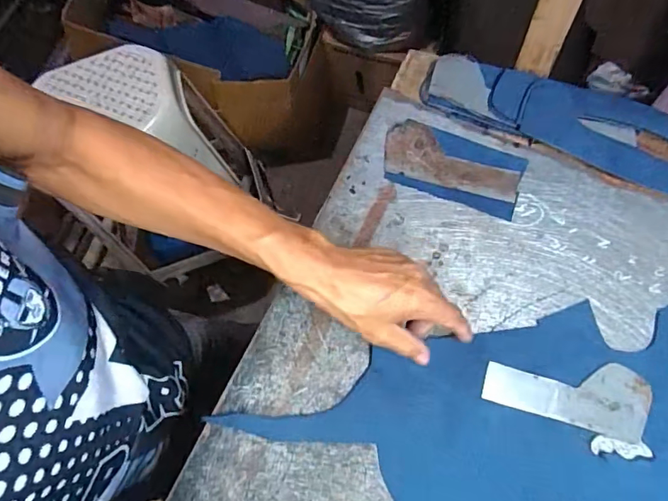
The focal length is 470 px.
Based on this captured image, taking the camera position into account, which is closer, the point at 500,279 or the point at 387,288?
the point at 387,288

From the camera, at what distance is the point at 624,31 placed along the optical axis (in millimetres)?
1137

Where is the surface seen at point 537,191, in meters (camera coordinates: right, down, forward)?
(0.210, -0.061, 0.479)

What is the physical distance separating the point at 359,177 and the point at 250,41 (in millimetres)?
1201

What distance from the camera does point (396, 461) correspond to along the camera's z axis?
40.4cm

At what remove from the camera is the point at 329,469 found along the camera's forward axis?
0.41m

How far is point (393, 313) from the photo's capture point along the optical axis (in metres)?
0.37

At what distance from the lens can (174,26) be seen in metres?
1.51

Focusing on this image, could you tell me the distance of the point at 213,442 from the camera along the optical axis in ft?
1.37

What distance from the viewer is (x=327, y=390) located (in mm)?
431

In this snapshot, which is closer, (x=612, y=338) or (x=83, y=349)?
(x=83, y=349)

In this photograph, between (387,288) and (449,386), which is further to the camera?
(449,386)

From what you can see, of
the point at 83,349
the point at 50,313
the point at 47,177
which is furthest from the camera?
the point at 47,177

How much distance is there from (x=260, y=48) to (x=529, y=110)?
119.7 cm

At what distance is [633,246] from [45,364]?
496 millimetres

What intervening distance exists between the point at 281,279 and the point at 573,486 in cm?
29.4

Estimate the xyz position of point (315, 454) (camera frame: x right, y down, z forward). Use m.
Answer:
(-0.015, 0.176, 0.412)

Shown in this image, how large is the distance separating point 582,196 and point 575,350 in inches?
6.28

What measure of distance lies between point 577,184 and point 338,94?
44.62 inches

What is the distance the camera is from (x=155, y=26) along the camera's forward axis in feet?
4.94

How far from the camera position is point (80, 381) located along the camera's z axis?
320 mm

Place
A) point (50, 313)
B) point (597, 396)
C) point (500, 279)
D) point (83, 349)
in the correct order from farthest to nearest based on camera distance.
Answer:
point (500, 279) > point (597, 396) > point (83, 349) > point (50, 313)

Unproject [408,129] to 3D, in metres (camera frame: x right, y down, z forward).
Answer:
(0.080, -0.129, 0.504)
